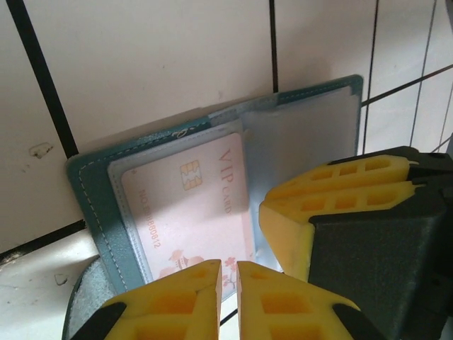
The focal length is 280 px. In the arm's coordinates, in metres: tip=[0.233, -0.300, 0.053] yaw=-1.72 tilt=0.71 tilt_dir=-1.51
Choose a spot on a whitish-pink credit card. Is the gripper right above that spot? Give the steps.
Whitish-pink credit card: at (188, 206)
Spot straight below the gripper: (176, 232)
Gap right in the image ≈ 0.007 m
Gap up in the image ≈ 0.010 m
Image right, in the arm's axes = (cos(yaw), sin(yaw)) = (cos(-1.72), sin(-1.72)) = (-0.149, -0.989)
Image up, in the arm's axes = (-sin(yaw), cos(yaw)) = (0.989, -0.149)
Move = gap right × image right + gap up × image up = 0.007 × (-0.149, -0.989) + 0.010 × (0.989, -0.149) = (0.009, -0.008) m
Goal = tip + move = (0.233, -0.300) + (0.009, -0.008) = (0.242, -0.308) m
Length of the move = √(0.009² + (-0.008)²) = 0.012 m
Lined up (within 0.02 m)? 0.012 < 0.02, so yes
